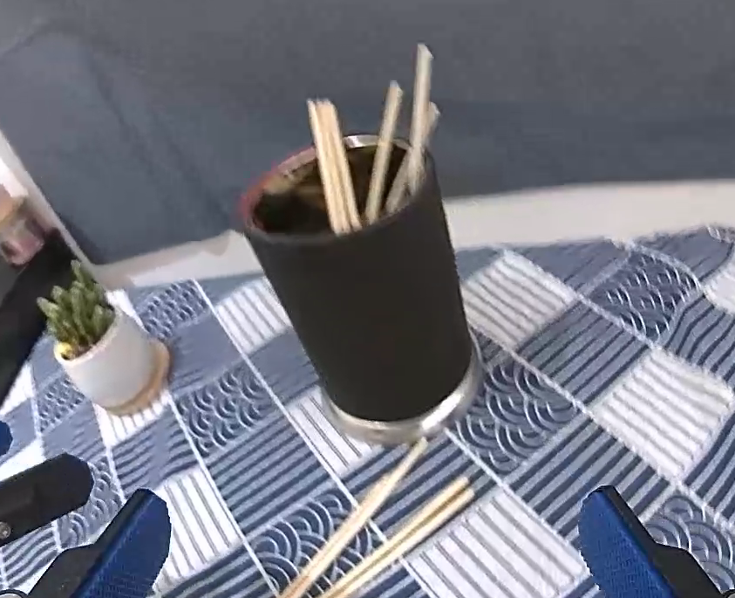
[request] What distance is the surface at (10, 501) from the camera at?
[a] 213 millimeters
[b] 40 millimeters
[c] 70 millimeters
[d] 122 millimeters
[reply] [d]
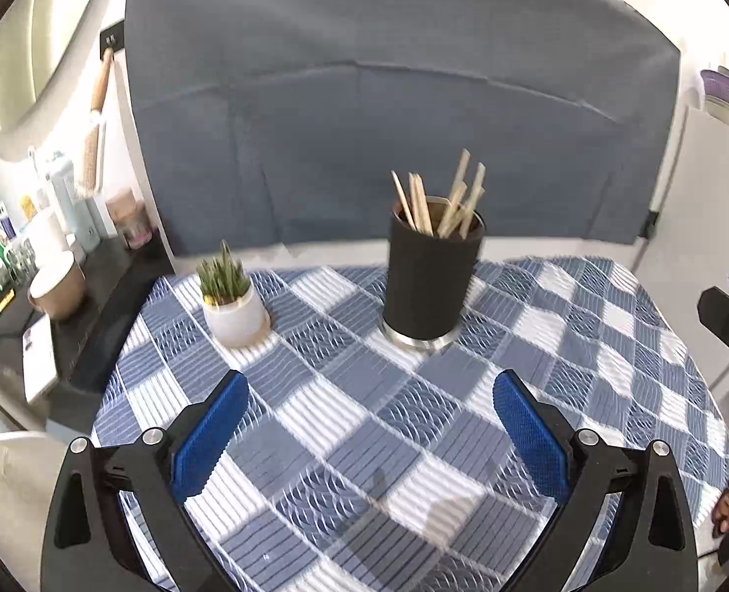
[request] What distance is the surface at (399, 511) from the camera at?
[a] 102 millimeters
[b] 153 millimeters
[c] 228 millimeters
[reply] [c]
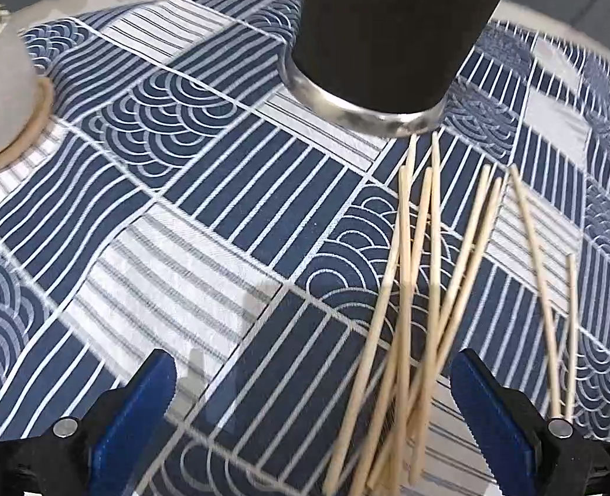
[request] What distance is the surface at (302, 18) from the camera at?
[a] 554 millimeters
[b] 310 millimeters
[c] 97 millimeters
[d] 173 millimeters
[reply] [d]
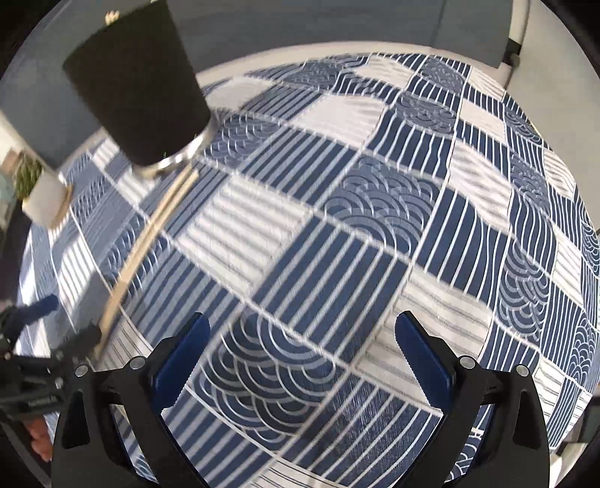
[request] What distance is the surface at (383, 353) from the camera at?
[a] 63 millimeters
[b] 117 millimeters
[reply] [b]
